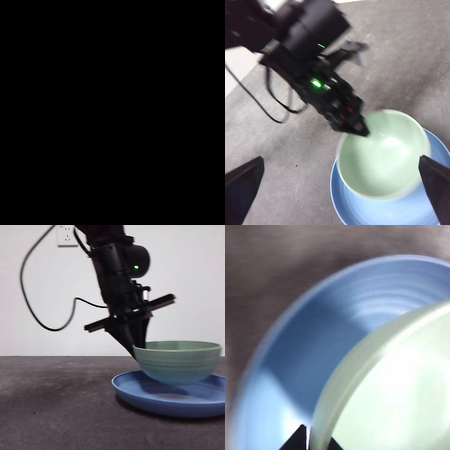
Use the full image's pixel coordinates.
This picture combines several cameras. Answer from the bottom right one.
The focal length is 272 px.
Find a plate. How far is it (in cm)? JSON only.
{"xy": [295, 354], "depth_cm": 16.3}
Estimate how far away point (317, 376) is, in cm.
17.5
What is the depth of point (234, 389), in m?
0.165
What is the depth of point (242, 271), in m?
0.155
